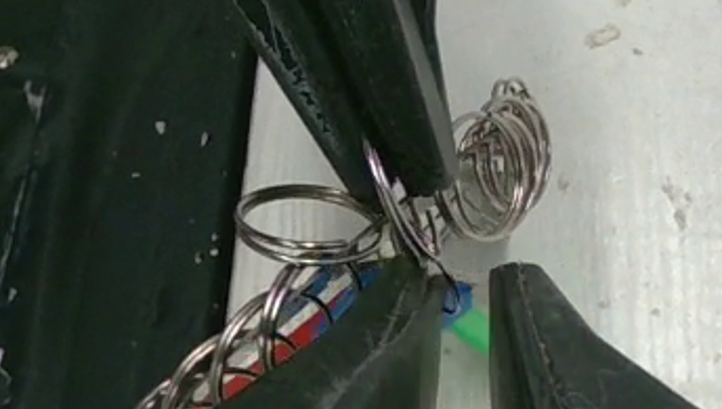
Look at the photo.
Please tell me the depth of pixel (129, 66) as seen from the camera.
11.7 inches.
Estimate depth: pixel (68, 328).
10.5 inches.
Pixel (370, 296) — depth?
4.9 inches.
